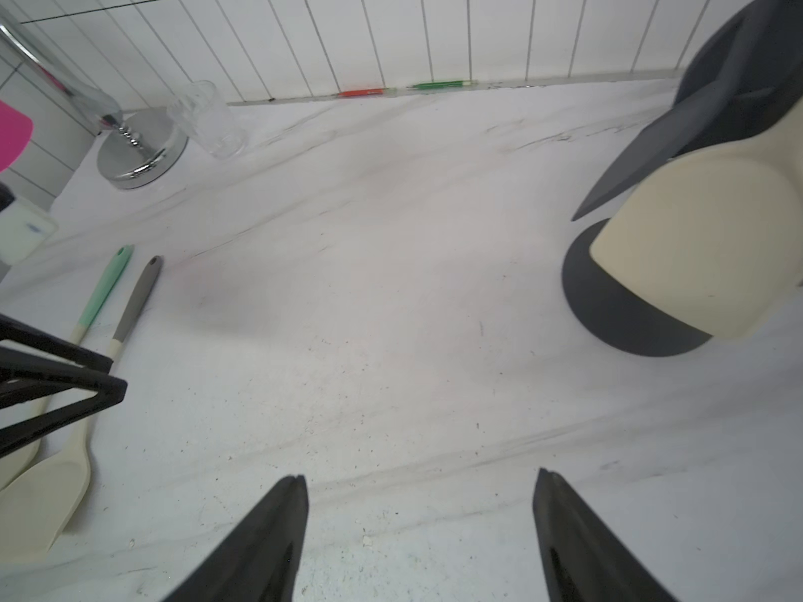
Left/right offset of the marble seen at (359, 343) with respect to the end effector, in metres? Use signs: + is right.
-0.064

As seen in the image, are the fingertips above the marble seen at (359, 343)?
no

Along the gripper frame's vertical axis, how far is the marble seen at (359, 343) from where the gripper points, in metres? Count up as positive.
-0.108

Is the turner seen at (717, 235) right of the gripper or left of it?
right

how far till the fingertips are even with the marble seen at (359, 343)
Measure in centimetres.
23.5

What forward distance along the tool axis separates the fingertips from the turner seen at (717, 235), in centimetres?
11.4

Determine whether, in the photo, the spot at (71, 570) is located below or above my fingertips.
below

